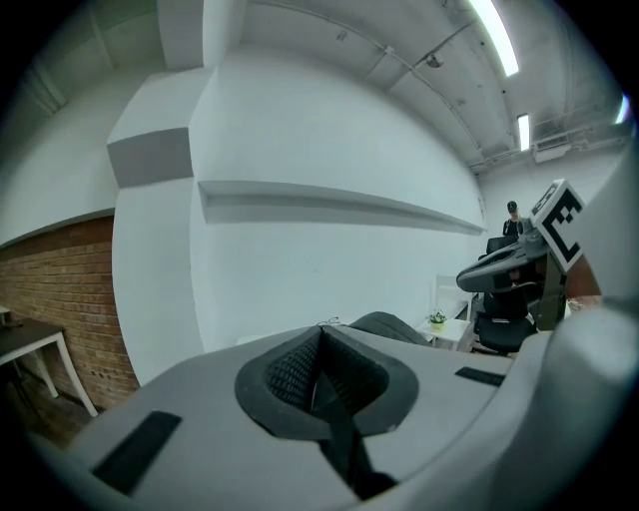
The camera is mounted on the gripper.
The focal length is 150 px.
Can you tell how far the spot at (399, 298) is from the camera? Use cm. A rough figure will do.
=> Depth: 129 cm.
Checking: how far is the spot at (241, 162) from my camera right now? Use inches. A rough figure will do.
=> It's 25 in away.
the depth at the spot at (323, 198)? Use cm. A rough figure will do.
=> Roughly 95 cm from the viewpoint.
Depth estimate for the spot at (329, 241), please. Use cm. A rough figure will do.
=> Depth: 99 cm.
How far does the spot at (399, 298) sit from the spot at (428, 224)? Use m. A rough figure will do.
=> Around 0.98 m.
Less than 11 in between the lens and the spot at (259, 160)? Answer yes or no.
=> no
